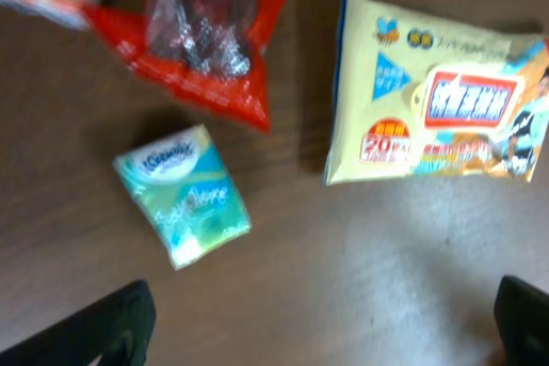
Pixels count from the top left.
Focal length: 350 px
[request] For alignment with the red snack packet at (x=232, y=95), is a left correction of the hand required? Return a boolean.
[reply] true
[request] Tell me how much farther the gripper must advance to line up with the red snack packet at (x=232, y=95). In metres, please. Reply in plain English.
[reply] Estimated 0.128 metres.
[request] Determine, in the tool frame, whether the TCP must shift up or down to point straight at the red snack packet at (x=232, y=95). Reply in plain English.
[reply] Go up.
